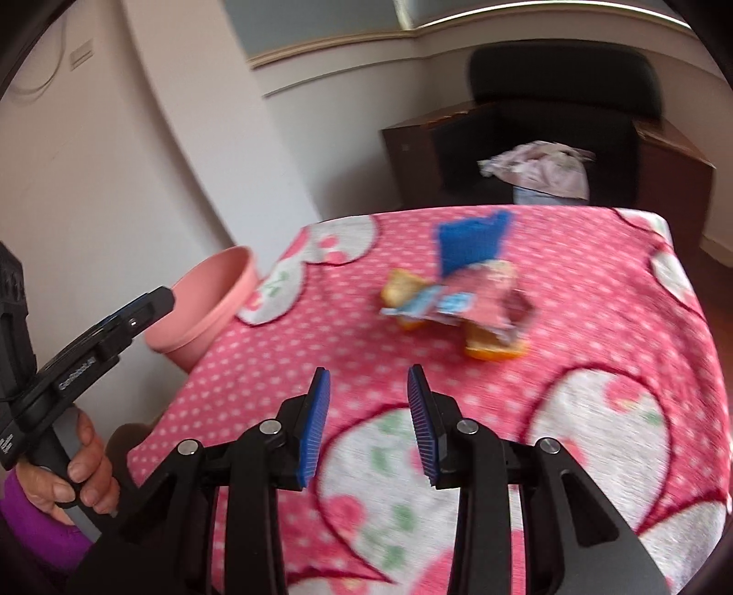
Along the viewing direction, how far away is pixel [594, 293]? Tell me briefly. 184 millimetres.
Are the camera and pixel [199, 152] separated by more than 1000 millimetres? no
distance camera pixel [462, 246]
Answer in a sentence. Its depth is about 188 millimetres.
From pixel [546, 198], how far is pixel [199, 152]? Answer in a sentence. I get 893 millimetres.
What's the camera's distance to pixel [442, 89]? Tell me briefly. 1195 millimetres or so.
Looking at this photo, what's the depth of pixel [574, 418]? Tell me briefly. Roughly 129 millimetres from the viewpoint.
